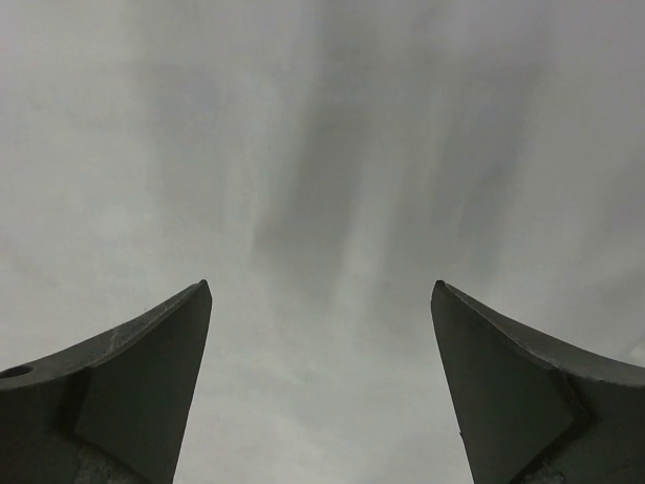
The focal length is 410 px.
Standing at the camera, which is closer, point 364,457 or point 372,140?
point 372,140

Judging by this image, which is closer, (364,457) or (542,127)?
(542,127)

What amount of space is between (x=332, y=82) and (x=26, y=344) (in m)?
0.212

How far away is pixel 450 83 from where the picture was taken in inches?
5.81

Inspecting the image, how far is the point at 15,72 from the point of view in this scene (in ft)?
0.547

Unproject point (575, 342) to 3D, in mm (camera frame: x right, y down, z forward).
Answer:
(112, 44, 179)

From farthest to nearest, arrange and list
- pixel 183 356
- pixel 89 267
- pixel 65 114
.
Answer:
pixel 89 267 → pixel 65 114 → pixel 183 356

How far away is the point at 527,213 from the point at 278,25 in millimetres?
119

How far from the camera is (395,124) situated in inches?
6.11

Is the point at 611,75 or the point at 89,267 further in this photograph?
the point at 89,267

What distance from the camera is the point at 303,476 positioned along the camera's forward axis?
23.1 cm

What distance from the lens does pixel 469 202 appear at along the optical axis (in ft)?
0.533

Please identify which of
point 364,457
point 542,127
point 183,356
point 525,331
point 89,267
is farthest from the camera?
point 364,457

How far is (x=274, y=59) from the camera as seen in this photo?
0.500 ft

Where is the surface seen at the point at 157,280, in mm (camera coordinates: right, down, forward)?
(-78, 18, 195)

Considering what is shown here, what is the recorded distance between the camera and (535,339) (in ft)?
0.302

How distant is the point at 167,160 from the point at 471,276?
13.8 cm

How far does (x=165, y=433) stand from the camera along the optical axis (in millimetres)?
109

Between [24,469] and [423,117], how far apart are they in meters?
0.148

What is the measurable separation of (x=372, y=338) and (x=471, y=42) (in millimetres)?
128

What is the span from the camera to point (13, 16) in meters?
0.159

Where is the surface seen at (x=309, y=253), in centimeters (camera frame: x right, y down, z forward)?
(-0.6, 0.5, 17.9)

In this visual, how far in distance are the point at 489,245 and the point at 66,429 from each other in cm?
15.2
